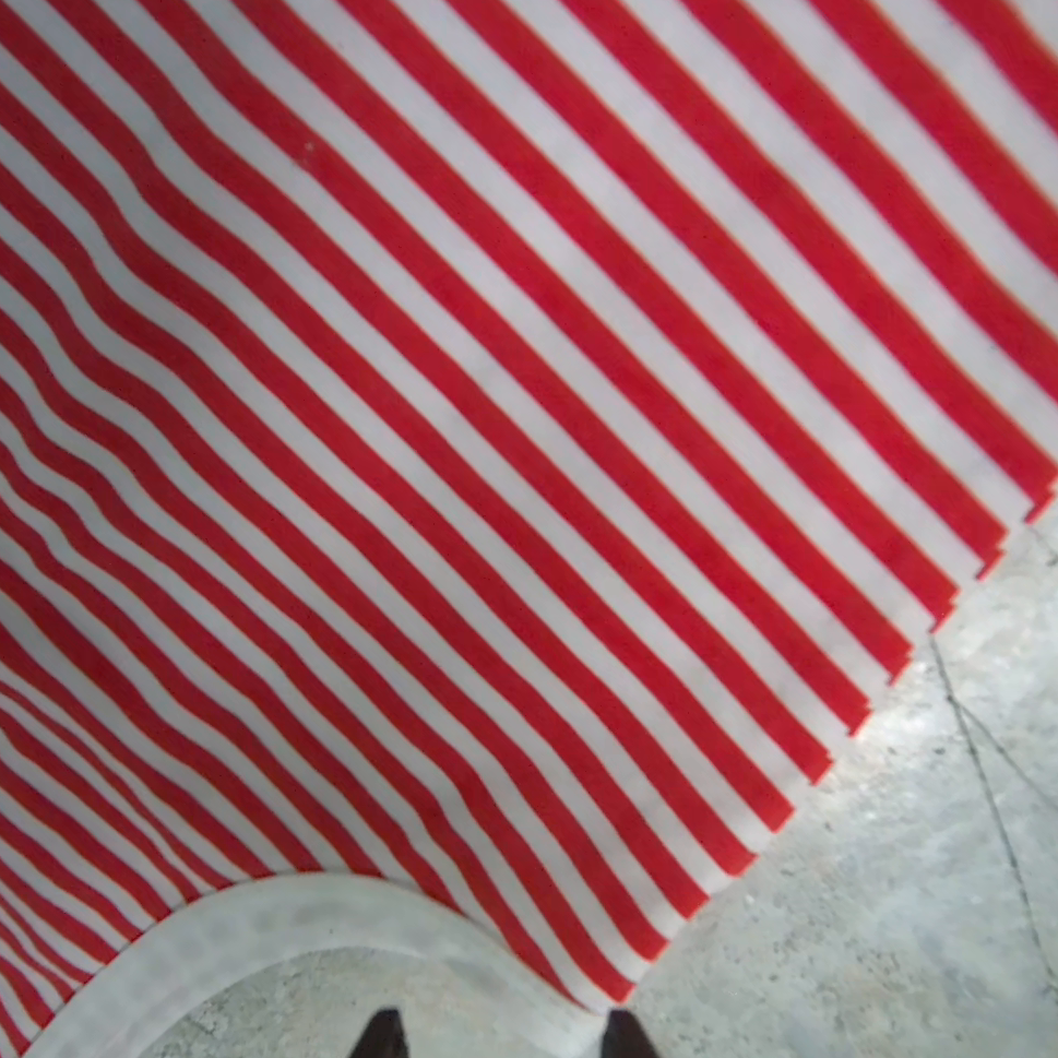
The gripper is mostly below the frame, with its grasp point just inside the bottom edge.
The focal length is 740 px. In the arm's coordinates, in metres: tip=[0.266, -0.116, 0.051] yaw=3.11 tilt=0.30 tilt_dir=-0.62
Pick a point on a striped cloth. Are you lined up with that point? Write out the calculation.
Striped cloth: pixel (222, 417)
Spot straight below the gripper: (557, 838)
Gap right in the image ≈ -0.059 m
Gap up in the image ≈ 0.070 m
Image right, in the arm's axes = (cos(yaw), sin(yaw)) = (cos(3.11), sin(3.11)) = (-1.000, 0.032)
Image up, in the arm's axes = (-sin(yaw), cos(yaw)) = (-0.032, -1.000)
Move = gap right * image right + gap up * image up = -0.059 * (-1.000, 0.032) + 0.070 * (-0.032, -1.000) = (0.057, -0.072) m
Target = tip + move = (0.266, -0.116) + (0.057, -0.072) = (0.323, -0.188) m
Distance to move = sqrt(0.057^2 + (-0.072)^2) = 0.092 m
Lined up (within 0.02 m)? 0.092 >= 0.02, so no
